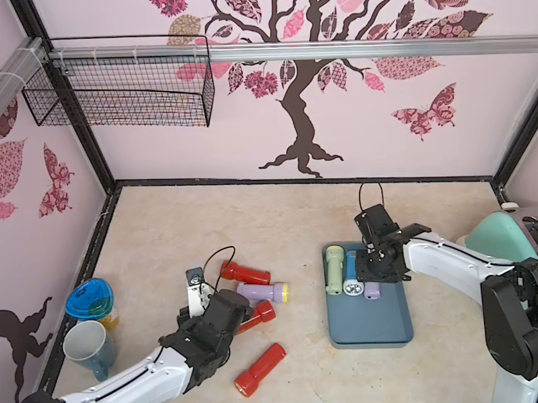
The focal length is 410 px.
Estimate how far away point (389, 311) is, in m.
0.962
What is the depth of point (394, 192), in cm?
122.0
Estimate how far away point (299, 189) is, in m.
1.229
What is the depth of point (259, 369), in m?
0.846
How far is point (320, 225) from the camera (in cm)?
114.3
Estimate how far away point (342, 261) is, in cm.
102.0
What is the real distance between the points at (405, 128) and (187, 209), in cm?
65.6
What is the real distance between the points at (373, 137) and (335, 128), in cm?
11.4
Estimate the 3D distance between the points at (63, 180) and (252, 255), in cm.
51.3
